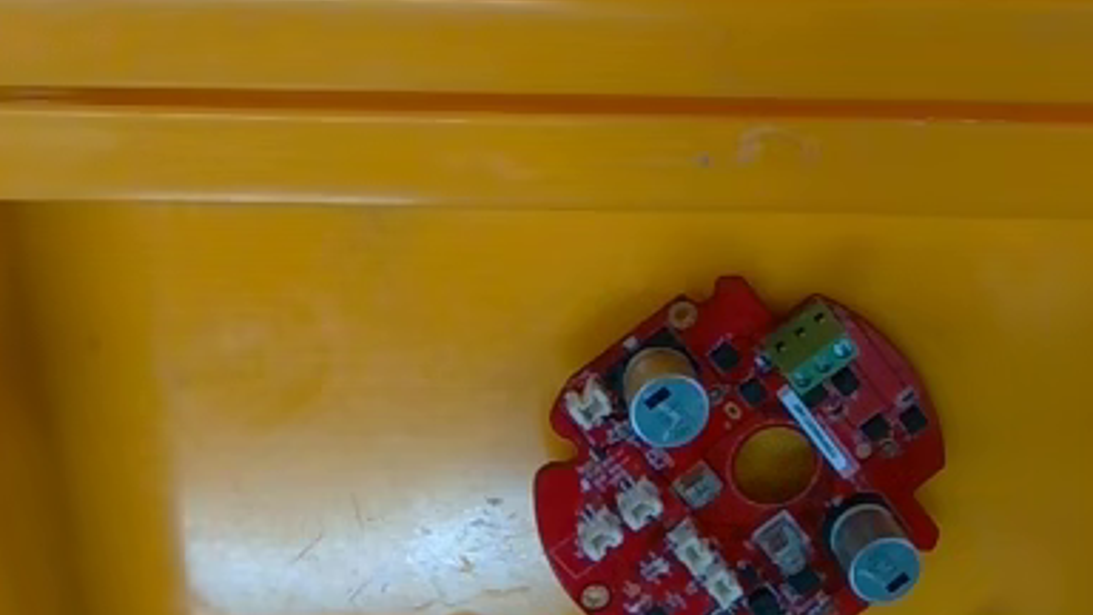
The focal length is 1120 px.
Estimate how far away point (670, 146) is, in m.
0.163
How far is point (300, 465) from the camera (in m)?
0.256
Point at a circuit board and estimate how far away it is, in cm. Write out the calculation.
Pixel: (681, 496)
Edges: (579, 606), (904, 356)
Size in pixels = √((904 − 579)² + (606 − 356)²) = 410 px
Physical size ≈ 9.1 cm
Distance = focal length × physical size / size in pixels = 1120 × 9.1 / 410 = 24.9 cm
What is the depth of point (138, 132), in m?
0.163
